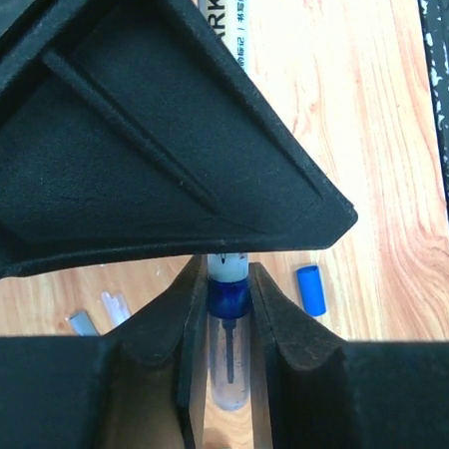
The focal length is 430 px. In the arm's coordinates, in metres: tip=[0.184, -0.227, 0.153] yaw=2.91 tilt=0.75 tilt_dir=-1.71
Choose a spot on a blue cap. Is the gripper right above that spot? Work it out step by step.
Blue cap: at (308, 279)
Spot straight below the gripper: (228, 267)
Offset right in the image: about 0.040 m
Offset up in the image: about -0.042 m
Image right, in the arm's axes = (cos(yaw), sin(yaw)) = (cos(2.91), sin(2.91)) = (-0.973, 0.230)
Image up, in the arm's axes = (-sin(yaw), cos(yaw)) = (-0.230, -0.973)
Move = offset right * image right + offset up * image up = 0.040 * (-0.973, 0.230) + (-0.042) * (-0.230, -0.973) = (-0.029, 0.050) m
Goal = tip + move = (0.184, -0.227) + (-0.029, 0.050) = (0.155, -0.177) m
Length of the move = sqrt((-0.029)^2 + 0.050^2) = 0.058 m
Lined up (within 0.02 m)? 0.058 >= 0.02, so no
